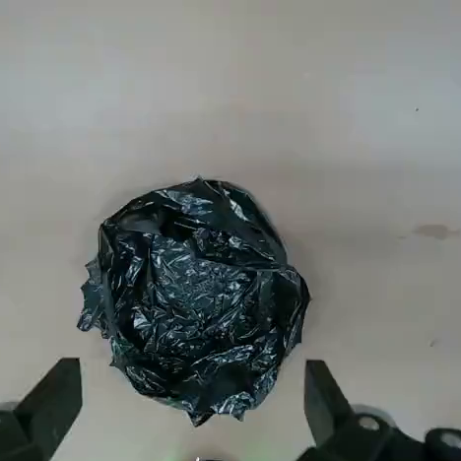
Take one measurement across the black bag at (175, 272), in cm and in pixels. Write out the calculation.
Actual span ≈ 35.9 cm
Edge pixels: (119, 210), (273, 383)
Apparent span = √((273 − 119)² + (383 − 210)²) = 232 px
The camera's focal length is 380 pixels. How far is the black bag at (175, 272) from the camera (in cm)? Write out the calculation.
Depth = focal length × actual span ÷ apparent span = 380 × 35.9 ÷ 232 = 58.8 cm
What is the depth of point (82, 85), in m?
0.53
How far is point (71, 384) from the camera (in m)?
0.13
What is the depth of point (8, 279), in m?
0.61
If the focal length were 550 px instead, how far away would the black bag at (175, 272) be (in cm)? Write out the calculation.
Depth = focal length × actual span ÷ apparent span = 550 × 35.9 ÷ 232 = 85.1 cm
